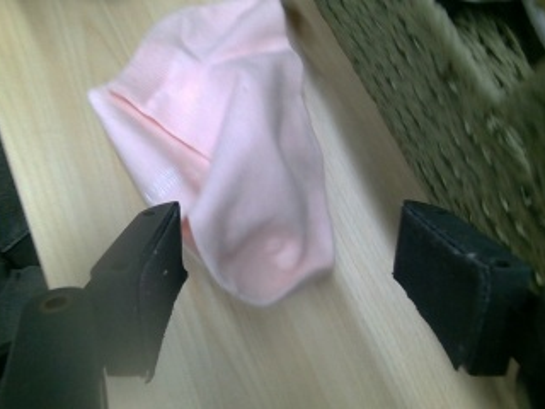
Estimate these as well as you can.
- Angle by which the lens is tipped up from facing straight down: 11 deg
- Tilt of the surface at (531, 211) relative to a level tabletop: 87 deg
